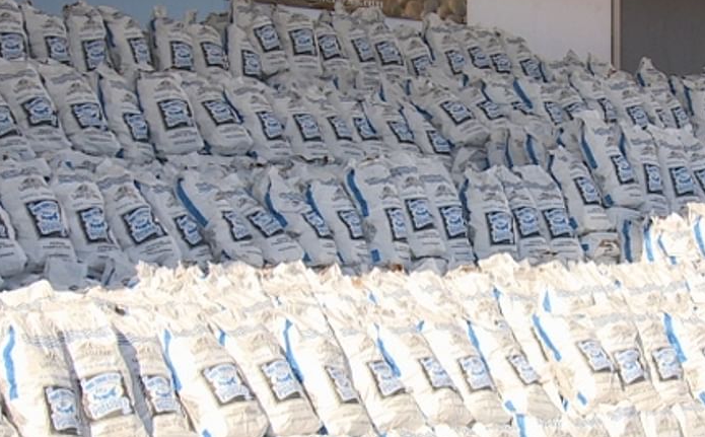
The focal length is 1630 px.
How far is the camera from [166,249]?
24.7 ft

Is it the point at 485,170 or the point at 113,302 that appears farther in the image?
the point at 485,170

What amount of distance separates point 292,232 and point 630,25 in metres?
6.97

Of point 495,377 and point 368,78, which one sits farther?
point 368,78

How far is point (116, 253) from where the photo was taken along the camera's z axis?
24.0 ft

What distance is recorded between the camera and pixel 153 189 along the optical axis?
7877mm

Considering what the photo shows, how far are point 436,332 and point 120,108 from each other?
2935 mm

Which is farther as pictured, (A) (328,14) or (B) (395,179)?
(A) (328,14)

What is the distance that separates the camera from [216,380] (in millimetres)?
5668

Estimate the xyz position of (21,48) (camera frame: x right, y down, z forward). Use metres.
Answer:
(-1.82, -0.94, 9.06)

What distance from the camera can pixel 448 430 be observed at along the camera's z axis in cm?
612

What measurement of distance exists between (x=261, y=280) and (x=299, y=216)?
1158 millimetres

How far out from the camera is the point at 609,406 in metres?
6.67

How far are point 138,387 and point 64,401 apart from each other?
13.7 inches

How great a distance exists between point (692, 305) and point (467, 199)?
1.66 m

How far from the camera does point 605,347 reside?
677 cm

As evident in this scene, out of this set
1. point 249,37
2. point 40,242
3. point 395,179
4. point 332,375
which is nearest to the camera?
point 332,375

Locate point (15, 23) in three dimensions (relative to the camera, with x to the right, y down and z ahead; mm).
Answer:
(-1867, -1081, 9128)

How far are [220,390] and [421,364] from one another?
92 centimetres

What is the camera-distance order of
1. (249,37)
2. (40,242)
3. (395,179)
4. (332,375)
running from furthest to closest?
(249,37) > (395,179) > (40,242) > (332,375)

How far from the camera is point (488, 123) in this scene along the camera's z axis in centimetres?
1003

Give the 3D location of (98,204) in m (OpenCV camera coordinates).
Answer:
(-1.15, -0.06, 7.47)

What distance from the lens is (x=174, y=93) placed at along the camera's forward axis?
29.1 ft
